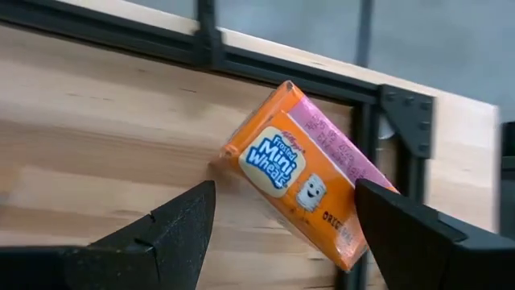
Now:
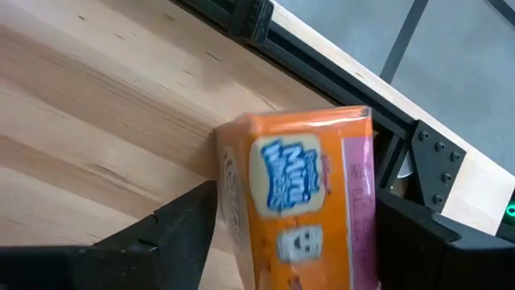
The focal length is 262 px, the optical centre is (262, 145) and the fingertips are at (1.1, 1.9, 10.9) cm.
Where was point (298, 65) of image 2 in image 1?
[263, 74]
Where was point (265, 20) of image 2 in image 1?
[220, 46]
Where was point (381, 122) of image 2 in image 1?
[350, 97]
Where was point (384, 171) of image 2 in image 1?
[367, 137]
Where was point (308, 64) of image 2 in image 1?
[270, 70]
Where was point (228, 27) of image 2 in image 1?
[192, 62]
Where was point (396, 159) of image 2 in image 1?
[374, 124]
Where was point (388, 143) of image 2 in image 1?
[361, 112]
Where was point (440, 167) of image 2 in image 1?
[416, 117]
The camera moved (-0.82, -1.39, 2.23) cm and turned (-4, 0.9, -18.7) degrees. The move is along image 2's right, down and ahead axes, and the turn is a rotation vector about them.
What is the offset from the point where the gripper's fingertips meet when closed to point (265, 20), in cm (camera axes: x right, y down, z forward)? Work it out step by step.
Match in image 1: (220, 46)
Lens distortion: small, but the point shifts too little to triangulate reliably
Depth ~ 16.4 cm
Right of the camera = (x - centre x) * depth / focal length = (265 - 262) * 16.4 / 262 = 0.2 cm
Down from the camera = (y - centre y) * depth / focal length = (20 - 145) * 16.4 / 262 = -7.8 cm
Offset = (right, down, depth) - fingertips = (0.2, -7.8, 16.4) - (1.1, 1.9, 10.9) = (-0.9, -9.7, 5.5) cm
Between the fingers? no
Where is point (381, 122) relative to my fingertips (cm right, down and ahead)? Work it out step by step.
Match in image 1: (350, 97)
Lens distortion: small
With the camera's turn undone = (350, 97) rotated by (4, -0.9, 18.7) degrees = (360, 109)
Shift in x = 360 - 381 = -21 px
Pixels from centre = 360 - 262 = 98 px
Depth = (focal length * move right - pixels from centre * move ahead) / shift = (262 * (-0.82) - 98 * 2.23) / (-21) = (-214.84 - 218.54) / (-21) = -433.38 / (-21) = 20.6 cm
Right of the camera = (x - centre x) * depth / focal length = (381 - 262) * 20.6 / 262 = 9.4 cm
Down from the camera = (y - centre y) * depth / focal length = (122 - 145) * 20.6 / 262 = -1.8 cm
Offset = (right, down, depth) - fingertips = (9.4, -1.8, 20.6) - (1.1, 1.9, 10.9) = (8.3, -3.7, 9.7) cm
Between the fingers? no
